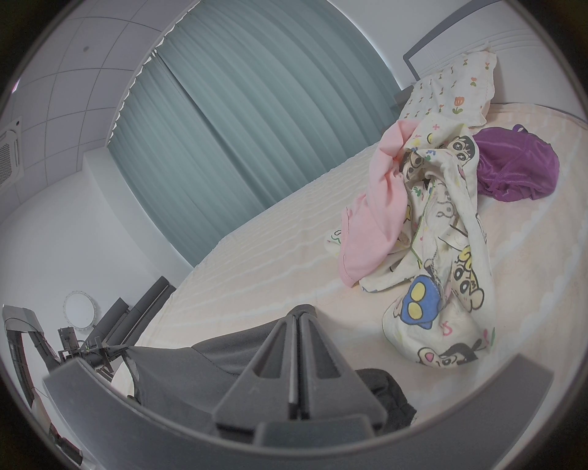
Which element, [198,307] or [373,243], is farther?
[198,307]

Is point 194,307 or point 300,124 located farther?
point 300,124

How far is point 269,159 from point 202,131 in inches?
30.32

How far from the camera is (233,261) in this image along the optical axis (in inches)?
24.09

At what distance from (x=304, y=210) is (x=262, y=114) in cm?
117.3

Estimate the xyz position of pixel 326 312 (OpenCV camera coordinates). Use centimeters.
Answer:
(4.0, 9.6, 18.4)

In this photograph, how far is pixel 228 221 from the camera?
1.770 meters

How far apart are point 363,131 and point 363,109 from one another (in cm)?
19.7

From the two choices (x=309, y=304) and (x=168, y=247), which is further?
(x=168, y=247)

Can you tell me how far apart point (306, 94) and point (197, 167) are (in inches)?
51.17

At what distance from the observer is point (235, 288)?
0.398 meters

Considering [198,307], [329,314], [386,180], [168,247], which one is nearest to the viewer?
[386,180]

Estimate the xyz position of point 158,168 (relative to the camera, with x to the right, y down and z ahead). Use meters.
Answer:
(-1.669, -0.813, 1.494)

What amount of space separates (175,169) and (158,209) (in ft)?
2.388

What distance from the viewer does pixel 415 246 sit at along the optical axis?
14.7cm

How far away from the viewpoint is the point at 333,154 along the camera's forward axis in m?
1.277

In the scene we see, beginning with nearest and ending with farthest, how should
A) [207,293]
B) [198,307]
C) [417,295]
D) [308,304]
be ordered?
[417,295]
[308,304]
[198,307]
[207,293]

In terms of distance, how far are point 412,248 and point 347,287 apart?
93 mm

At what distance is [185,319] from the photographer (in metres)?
0.419

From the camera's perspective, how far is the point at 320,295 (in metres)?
0.214

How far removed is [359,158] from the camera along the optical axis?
76.8cm

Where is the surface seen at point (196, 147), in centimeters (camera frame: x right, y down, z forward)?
(-101.2, -90.9, 135.6)

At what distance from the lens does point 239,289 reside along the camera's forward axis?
15.11 inches
